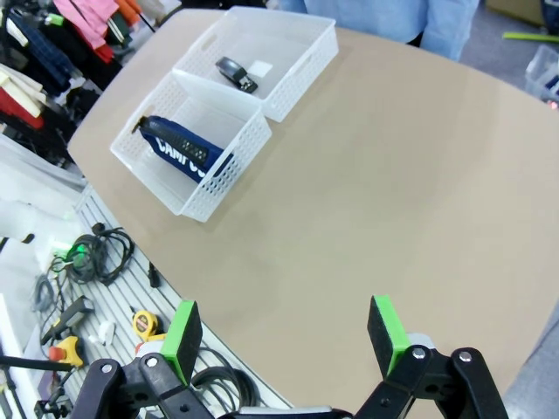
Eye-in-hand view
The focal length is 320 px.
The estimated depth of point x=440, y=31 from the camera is 0.473 metres.
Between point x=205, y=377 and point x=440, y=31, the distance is 0.800 metres.
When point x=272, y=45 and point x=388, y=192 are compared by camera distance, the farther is point x=272, y=45.
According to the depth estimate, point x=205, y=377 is 0.551 metres from the camera.
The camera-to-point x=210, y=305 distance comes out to 0.469 metres.
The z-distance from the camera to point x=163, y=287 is 0.683 metres.
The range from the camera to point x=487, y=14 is 1.480 metres.
